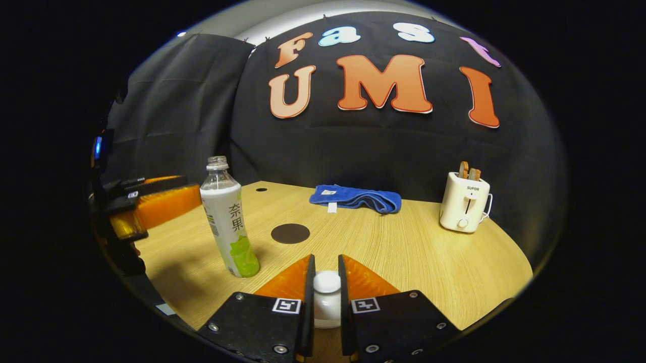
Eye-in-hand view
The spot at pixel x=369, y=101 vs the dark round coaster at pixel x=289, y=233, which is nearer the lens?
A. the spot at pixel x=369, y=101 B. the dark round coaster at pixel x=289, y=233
B. the dark round coaster at pixel x=289, y=233
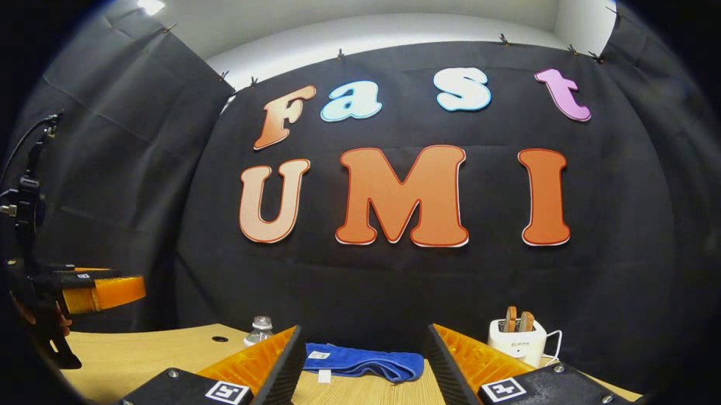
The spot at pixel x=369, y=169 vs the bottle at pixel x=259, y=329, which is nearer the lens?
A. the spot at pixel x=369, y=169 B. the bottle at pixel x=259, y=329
B. the bottle at pixel x=259, y=329
